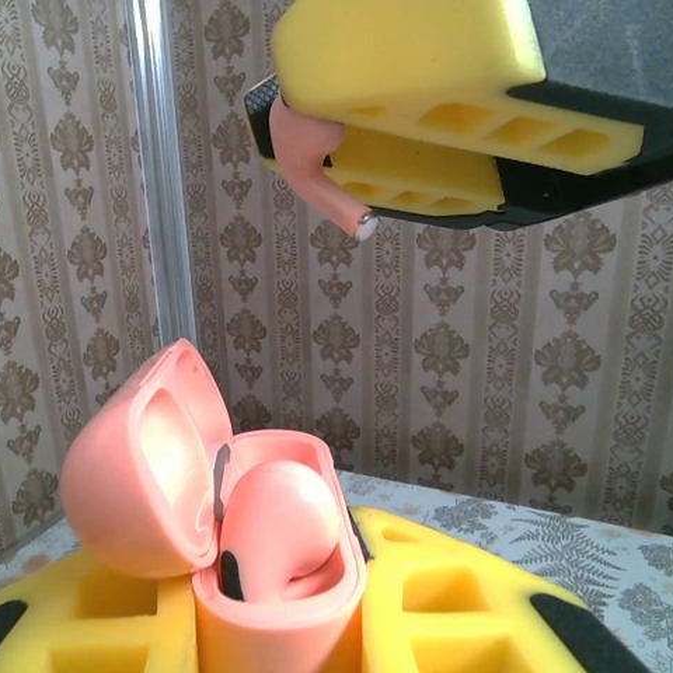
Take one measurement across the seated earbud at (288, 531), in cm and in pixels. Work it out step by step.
Physical size ≈ 1.4 cm
Endpoints: (220, 531), (338, 531)
Apparent size = 338 - 220 = 118 px
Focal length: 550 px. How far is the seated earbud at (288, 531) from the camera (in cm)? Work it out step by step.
Depth = focal length · physical size / apparent size = 550 · 1.4 / 118 = 6.5 cm
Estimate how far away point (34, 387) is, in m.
0.643
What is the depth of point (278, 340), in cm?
79.2
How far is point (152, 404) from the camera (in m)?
0.071
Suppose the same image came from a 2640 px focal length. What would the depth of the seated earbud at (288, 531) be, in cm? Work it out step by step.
Depth = focal length · physical size / apparent size = 2640 · 1.4 / 118 = 31.3 cm
